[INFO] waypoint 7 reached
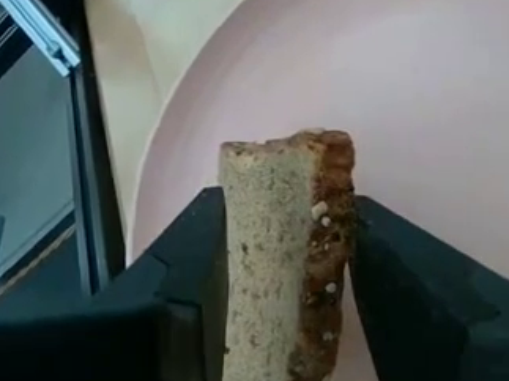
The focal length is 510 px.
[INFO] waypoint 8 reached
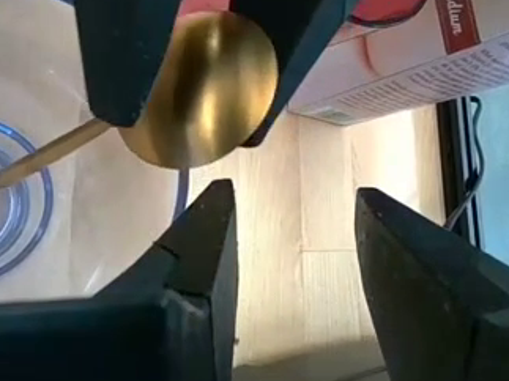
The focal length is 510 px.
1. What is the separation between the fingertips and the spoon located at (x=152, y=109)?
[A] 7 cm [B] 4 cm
[B] 4 cm
